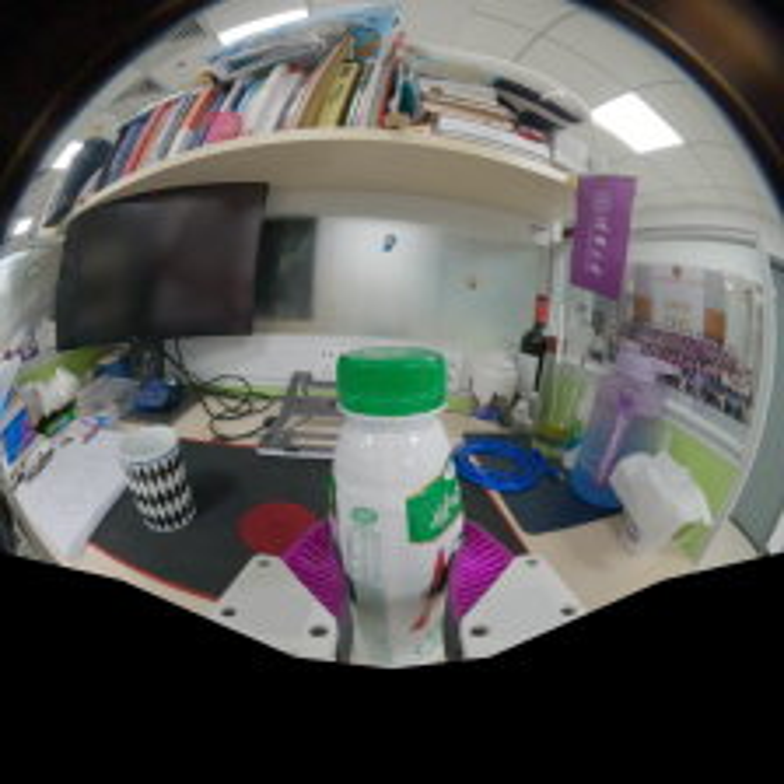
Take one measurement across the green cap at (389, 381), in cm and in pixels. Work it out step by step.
True size ≈ 3.3 cm
Edge pixels: (337, 381), (446, 381)
Size in the image = 446 − 337 = 109 px
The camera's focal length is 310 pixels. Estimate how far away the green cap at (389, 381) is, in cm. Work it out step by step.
Depth = focal length × true size ÷ size in the image = 310 × 3.3 ÷ 109 = 9.4 cm
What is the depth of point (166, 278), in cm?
45.0
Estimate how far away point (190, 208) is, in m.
0.42
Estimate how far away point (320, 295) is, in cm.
62.7
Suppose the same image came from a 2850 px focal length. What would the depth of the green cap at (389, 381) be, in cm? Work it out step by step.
Depth = focal length × true size ÷ size in the image = 2850 × 3.3 ÷ 109 = 86.3 cm
